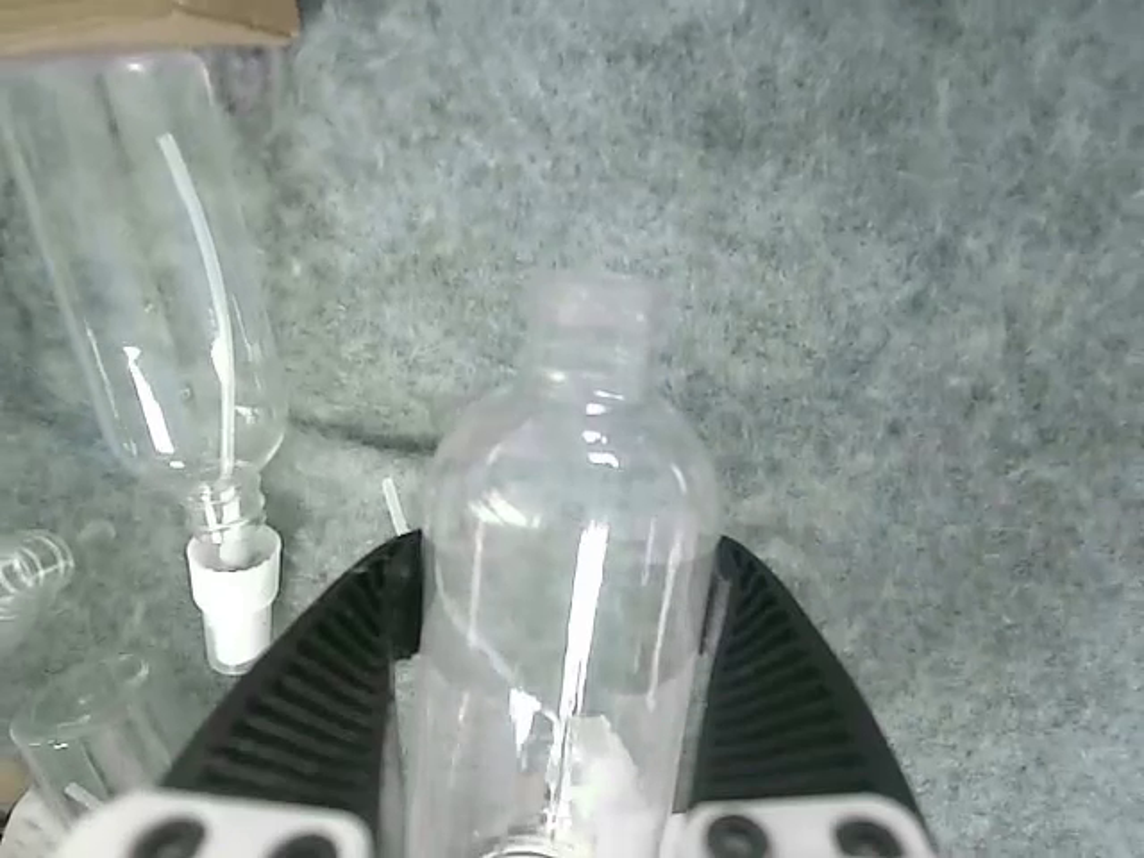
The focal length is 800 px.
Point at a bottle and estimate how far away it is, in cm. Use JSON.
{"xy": [117, 142], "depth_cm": 19.6}
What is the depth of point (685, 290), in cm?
20.5
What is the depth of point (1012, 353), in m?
0.21
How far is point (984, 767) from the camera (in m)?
0.25
